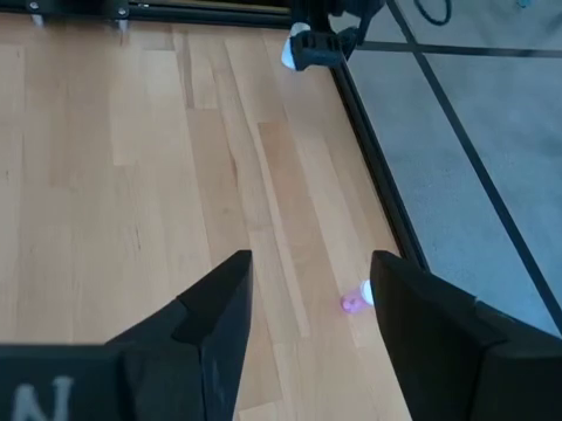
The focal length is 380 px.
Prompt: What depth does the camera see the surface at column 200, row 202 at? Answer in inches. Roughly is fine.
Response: Around 18 in.

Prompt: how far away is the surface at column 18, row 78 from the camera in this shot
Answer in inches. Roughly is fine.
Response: 18 in from the camera.

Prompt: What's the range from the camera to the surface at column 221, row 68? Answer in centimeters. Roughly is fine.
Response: Close to 55 cm.

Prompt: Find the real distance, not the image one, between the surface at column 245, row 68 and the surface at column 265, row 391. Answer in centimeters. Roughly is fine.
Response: 44 cm or so.

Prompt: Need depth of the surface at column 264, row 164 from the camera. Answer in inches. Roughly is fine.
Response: Close to 20 in.

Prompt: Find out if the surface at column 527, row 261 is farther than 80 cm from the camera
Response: Yep.

